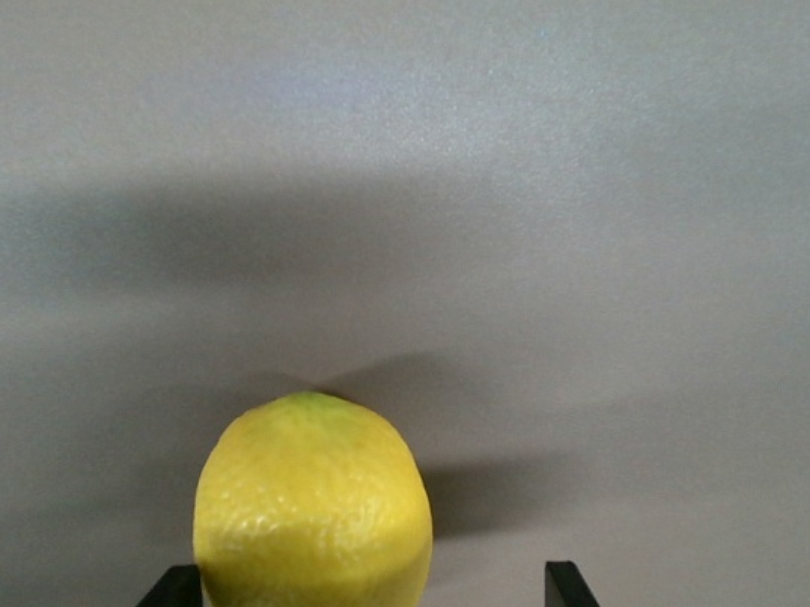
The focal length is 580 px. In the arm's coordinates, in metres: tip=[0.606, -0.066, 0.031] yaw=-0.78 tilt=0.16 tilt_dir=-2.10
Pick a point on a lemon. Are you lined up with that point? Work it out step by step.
Lemon: pixel (313, 530)
Where the gripper would land: (374, 571)
Offset right in the picture ≈ -0.012 m
Offset up in the picture ≈ 0.030 m
Picture right, in the arm's axes = (cos(yaw), sin(yaw)) = (cos(-0.78), sin(-0.78)) = (0.711, -0.703)
Picture up, in the arm's axes = (-sin(yaw), cos(yaw)) = (0.703, 0.711)
Move = offset right × picture right + offset up × picture up = -0.012 × (0.711, -0.703) + 0.030 × (0.703, 0.711) = (0.013, 0.030) m
Goal = tip + move = (0.606, -0.066) + (0.013, 0.030) = (0.619, -0.036) m
Length of the move = √(0.013² + 0.030²) = 0.033 m
Lined up (within 0.02 m)? 0.033 ≥ 0.02, so no
